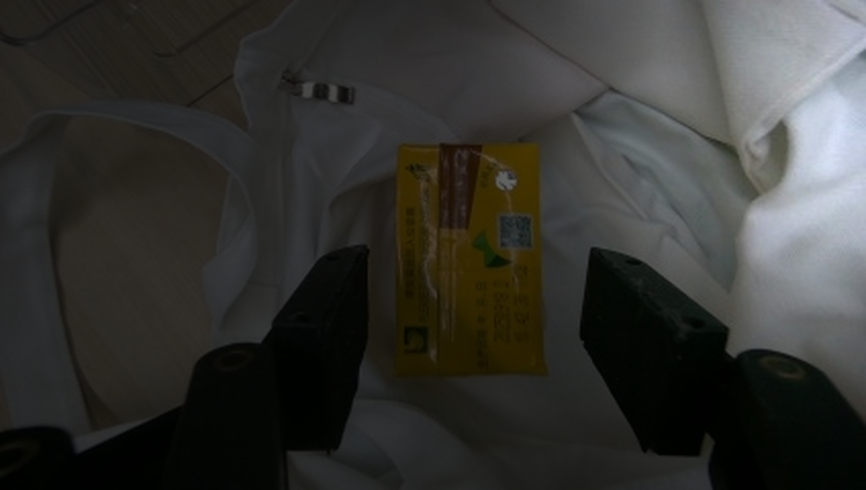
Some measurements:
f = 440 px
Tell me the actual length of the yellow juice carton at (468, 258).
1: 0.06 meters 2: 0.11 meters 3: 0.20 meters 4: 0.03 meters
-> 1
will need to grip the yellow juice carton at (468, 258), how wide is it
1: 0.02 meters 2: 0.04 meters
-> 2
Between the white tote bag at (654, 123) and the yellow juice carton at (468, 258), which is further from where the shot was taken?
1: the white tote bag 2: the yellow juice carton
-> 1
